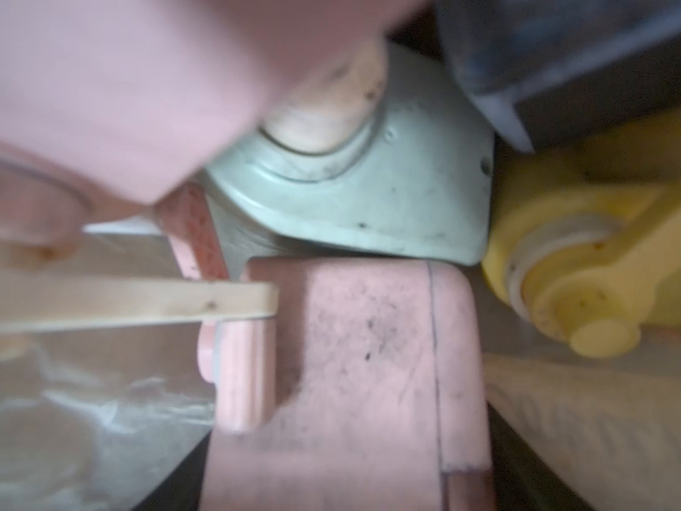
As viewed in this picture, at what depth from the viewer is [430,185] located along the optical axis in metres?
0.07

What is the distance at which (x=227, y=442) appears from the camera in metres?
0.06

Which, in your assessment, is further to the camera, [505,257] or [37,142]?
[505,257]

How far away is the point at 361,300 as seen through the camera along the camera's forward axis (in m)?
0.07

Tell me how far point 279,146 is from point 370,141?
0.88 inches

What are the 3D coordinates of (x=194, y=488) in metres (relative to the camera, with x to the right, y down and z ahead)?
(-0.031, 0.046, 0.063)

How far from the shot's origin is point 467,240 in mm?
75

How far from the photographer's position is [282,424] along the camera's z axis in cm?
6.2

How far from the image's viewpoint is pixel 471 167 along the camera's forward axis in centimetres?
7.9

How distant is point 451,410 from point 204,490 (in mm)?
55

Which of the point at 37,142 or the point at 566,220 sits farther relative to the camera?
the point at 566,220

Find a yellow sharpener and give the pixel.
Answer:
[619, 274]

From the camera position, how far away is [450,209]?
0.245ft

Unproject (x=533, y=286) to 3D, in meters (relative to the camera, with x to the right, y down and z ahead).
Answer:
(0.048, 0.007, 0.067)

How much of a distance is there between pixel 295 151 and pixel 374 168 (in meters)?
0.02

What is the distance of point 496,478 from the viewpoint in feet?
0.21

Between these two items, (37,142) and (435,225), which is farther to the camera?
(435,225)

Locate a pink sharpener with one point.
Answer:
(344, 376)

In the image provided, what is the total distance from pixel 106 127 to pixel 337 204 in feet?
0.14

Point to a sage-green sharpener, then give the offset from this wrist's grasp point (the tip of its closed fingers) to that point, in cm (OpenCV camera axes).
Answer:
(375, 199), offset (0.2, -6.2, -2.4)
